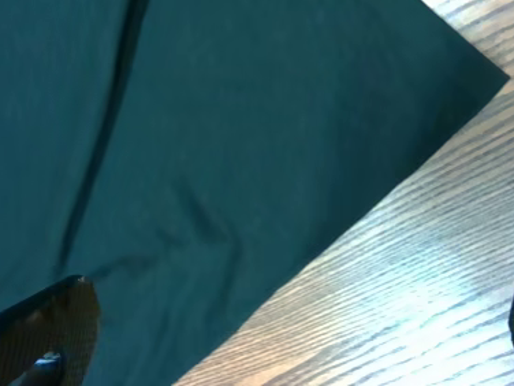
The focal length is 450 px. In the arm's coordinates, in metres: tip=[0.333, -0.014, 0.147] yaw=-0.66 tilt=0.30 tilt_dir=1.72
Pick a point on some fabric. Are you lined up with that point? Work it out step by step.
Fabric: pixel (168, 82)
Spot straight below the gripper: (368, 141)
Offset right in the image ~ -0.120 m
Offset up in the image ~ 0.028 m
Image right, in the arm's axes = (cos(yaw), sin(yaw)) = (cos(-0.66), sin(-0.66)) = (0.790, -0.613)
Image up, in the arm's axes = (-sin(yaw), cos(yaw)) = (0.613, 0.790)
Move = offset right * image right + offset up * image up = -0.120 * (0.790, -0.613) + 0.028 * (0.613, 0.790) = (-0.078, 0.096) m
Goal = tip + move = (0.333, -0.014) + (-0.078, 0.096) = (0.255, 0.082) m
Length of the move = sqrt((-0.078)**2 + 0.096**2) = 0.124 m
Lined up (within 0.02 m)? 0.124 >= 0.02, so no
